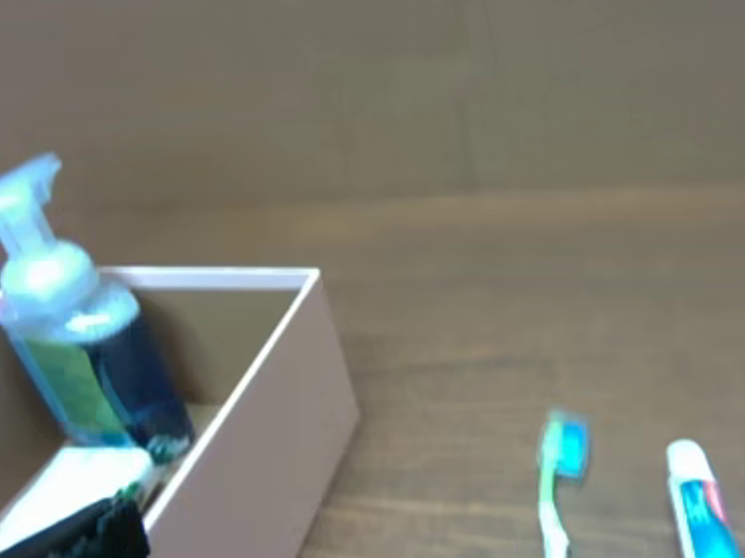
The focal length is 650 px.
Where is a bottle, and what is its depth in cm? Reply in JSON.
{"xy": [73, 322], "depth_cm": 32.6}
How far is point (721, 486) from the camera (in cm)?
31.7
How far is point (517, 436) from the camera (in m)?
0.36
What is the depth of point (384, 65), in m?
0.58
